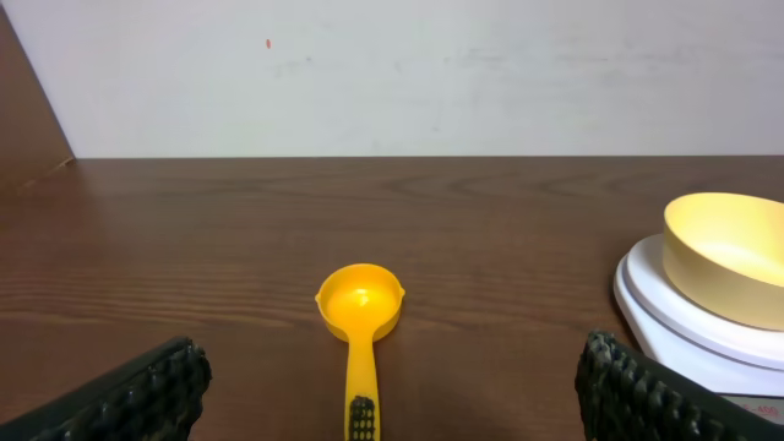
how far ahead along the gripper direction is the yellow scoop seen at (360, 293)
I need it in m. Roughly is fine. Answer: Approximately 0.20 m.
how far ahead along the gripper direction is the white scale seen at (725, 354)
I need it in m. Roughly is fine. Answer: Approximately 0.12 m.
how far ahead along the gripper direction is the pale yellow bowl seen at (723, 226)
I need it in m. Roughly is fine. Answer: Approximately 0.21 m.
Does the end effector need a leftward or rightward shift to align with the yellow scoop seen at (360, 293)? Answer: My answer: left.
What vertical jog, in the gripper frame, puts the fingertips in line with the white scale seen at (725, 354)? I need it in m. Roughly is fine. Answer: The up/down move of the end effector in its own frame that lines it up with the white scale seen at (725, 354) is 0.12 m down.
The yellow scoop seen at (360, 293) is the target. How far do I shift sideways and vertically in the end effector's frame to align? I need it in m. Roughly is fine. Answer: The sideways and vertical offset from the gripper's axis to the yellow scoop seen at (360, 293) is 0.03 m left and 0.13 m down.
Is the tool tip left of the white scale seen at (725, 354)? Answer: yes
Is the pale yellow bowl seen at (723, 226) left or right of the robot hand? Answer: Confirmed: right.
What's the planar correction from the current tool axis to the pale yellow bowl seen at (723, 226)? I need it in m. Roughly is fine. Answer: Move the gripper 0.27 m right and 0.07 m down.
